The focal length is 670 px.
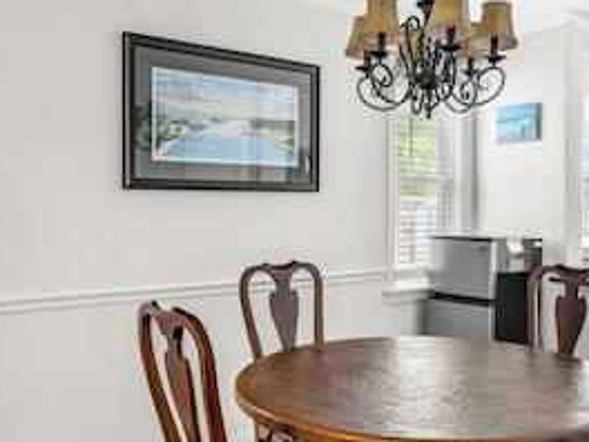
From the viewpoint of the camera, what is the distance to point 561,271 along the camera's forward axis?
101 inches

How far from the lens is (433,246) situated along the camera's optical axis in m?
4.02

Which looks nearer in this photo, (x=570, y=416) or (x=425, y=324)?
(x=570, y=416)

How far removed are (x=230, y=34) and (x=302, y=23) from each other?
456 mm

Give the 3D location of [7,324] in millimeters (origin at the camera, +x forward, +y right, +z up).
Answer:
(2766, -1105, -406)

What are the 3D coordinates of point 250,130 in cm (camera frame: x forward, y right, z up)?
(336, -20, 45)

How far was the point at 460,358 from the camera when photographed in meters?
2.22

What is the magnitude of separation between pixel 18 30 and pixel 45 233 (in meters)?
0.81

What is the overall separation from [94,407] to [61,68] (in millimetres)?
1433

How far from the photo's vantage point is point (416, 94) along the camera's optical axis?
7.76ft

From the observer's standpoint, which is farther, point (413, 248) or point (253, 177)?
point (413, 248)

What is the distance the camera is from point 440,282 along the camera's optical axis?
3971mm

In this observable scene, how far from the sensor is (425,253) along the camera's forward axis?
4.27 m

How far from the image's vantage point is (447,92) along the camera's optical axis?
2.31 meters

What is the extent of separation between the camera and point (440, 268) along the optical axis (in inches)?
157

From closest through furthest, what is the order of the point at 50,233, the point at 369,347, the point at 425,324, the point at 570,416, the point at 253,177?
the point at 570,416, the point at 369,347, the point at 50,233, the point at 253,177, the point at 425,324

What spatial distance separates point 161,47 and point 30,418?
1655 mm

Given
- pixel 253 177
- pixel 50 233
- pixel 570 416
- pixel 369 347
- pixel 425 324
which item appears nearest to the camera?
pixel 570 416

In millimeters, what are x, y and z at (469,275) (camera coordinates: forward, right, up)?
(3786, 1019, -314)

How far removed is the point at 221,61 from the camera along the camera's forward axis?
3.27m

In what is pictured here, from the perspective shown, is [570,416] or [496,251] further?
[496,251]

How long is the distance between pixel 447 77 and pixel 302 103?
1387mm

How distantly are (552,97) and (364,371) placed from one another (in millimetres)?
2585
